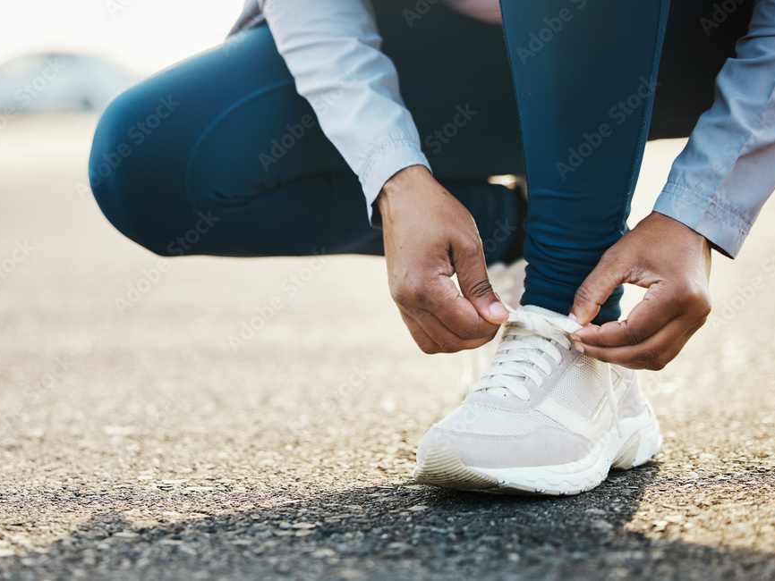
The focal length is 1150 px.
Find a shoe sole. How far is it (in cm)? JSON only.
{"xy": [549, 475], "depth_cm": 103.7}
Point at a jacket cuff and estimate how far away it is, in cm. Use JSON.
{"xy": [703, 217], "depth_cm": 104.1}
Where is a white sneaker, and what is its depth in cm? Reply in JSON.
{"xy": [540, 418], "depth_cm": 106.3}
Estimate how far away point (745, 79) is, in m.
1.069
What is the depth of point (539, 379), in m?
1.076
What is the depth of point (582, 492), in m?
1.057
